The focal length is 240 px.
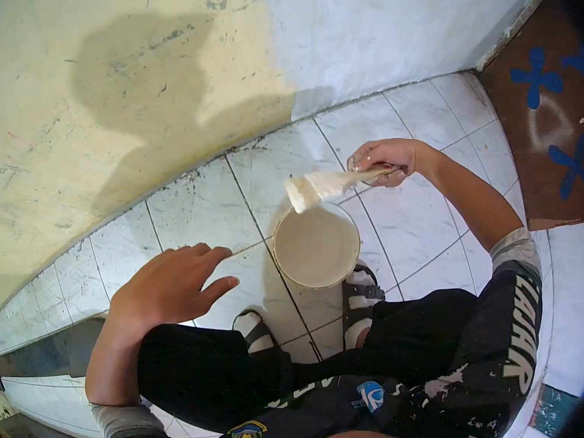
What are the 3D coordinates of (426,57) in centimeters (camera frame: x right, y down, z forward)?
(51.1, -57.5, 59.8)

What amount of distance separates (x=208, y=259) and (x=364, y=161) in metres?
0.261

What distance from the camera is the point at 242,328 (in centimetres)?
58.2

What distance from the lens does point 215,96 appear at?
41.2 cm

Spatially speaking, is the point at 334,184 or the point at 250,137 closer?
the point at 334,184

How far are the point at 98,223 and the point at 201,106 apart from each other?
0.591 m

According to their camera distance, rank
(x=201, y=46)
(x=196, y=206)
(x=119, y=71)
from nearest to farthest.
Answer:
(x=119, y=71)
(x=201, y=46)
(x=196, y=206)

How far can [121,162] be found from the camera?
0.434 meters

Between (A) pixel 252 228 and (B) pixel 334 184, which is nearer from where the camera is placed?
(B) pixel 334 184

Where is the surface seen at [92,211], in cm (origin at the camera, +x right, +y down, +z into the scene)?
(-60.8, -2.1, 53.1)

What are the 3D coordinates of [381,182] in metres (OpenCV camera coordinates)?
(0.140, -0.056, 0.345)

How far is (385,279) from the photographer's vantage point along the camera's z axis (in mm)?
650

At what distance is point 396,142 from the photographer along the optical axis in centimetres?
33.0

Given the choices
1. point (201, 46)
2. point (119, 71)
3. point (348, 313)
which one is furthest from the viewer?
point (348, 313)

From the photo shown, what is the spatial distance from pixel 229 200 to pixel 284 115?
0.979ft

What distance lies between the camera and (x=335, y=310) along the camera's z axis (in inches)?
25.65

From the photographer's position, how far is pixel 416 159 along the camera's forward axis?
0.338 m

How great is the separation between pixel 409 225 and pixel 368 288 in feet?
0.815

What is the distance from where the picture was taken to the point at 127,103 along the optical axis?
29.7 centimetres

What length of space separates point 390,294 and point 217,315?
51.6 centimetres

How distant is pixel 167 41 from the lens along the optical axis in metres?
0.233

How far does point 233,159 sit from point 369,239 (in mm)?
470

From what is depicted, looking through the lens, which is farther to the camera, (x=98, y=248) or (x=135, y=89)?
(x=98, y=248)
